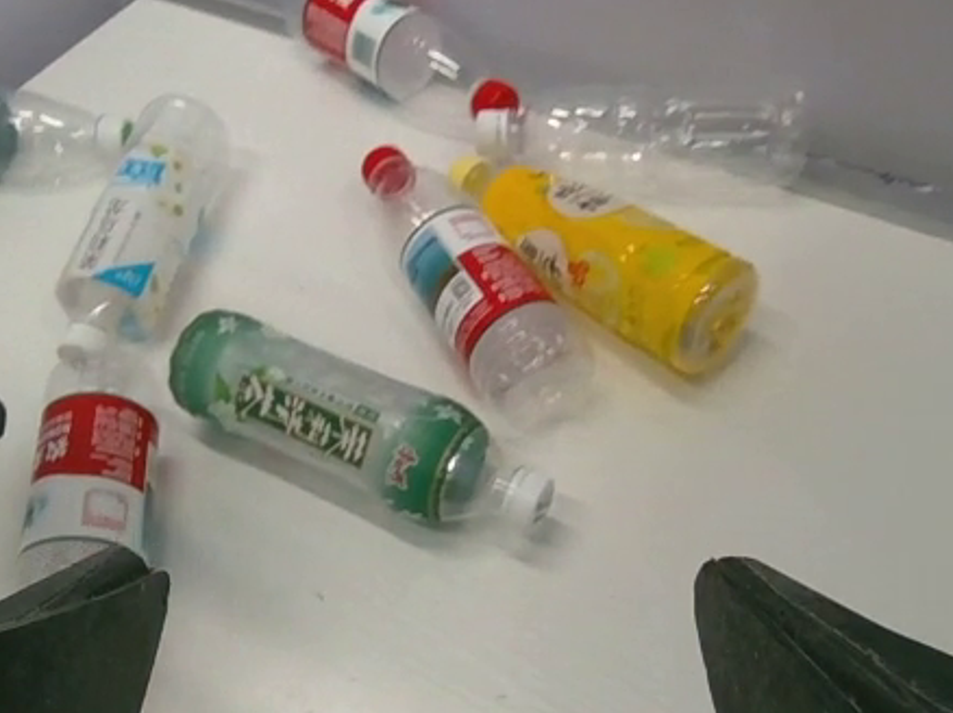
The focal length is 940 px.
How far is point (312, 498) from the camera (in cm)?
51.9
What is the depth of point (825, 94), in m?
0.597
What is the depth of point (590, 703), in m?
0.440
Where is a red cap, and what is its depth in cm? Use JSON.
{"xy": [497, 96], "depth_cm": 63.8}
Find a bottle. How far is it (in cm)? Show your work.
Pixel: (503, 324)
Opposite edges: (429, 309), (515, 254)
Span in the image = sqrt((515 - 429)**2 + (309 - 254)**2) = 102 px
Actual span ~ 5.7 cm
Distance = focal length * actual span / span in the image = 940 * 5.7 / 102 = 52.5 cm
